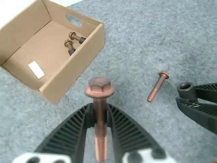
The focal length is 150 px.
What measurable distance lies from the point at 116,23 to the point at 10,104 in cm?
32.0

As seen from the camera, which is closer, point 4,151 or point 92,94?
point 92,94

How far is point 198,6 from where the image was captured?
1.416ft

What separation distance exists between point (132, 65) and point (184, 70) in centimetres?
11.5

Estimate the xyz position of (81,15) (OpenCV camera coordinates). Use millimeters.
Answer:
(-60, -149, 349)

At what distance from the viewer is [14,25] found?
35.0cm

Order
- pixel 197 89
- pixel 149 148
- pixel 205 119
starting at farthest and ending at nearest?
pixel 197 89
pixel 205 119
pixel 149 148

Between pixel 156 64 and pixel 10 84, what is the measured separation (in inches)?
13.00

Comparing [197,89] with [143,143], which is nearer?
[143,143]

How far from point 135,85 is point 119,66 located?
0.058 meters

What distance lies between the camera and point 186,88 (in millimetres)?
177

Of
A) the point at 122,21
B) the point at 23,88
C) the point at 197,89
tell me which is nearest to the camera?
the point at 197,89

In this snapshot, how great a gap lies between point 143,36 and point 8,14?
0.351m

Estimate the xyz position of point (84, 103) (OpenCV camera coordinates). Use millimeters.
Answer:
(-48, 45, 311)

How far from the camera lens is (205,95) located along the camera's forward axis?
180 millimetres

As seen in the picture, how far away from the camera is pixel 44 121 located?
0.298 m

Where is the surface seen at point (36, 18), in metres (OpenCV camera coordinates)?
(-0.182, -0.159, 0.391)

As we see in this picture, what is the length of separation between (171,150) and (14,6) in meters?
0.479

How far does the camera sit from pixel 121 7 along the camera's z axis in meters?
0.444

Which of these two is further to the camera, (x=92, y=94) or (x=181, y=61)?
(x=181, y=61)

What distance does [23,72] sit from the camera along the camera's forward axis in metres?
0.352

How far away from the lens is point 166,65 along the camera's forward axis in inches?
13.59

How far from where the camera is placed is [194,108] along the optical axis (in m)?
0.162
